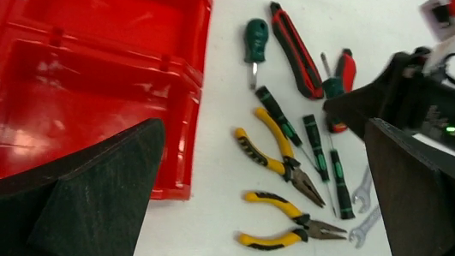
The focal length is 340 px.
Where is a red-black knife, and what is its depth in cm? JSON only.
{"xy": [295, 48], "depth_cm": 48.4}
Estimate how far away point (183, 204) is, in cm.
36.0
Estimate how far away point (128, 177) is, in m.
0.115
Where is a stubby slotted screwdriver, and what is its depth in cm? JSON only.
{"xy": [255, 42], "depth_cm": 44.0}
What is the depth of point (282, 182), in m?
0.431
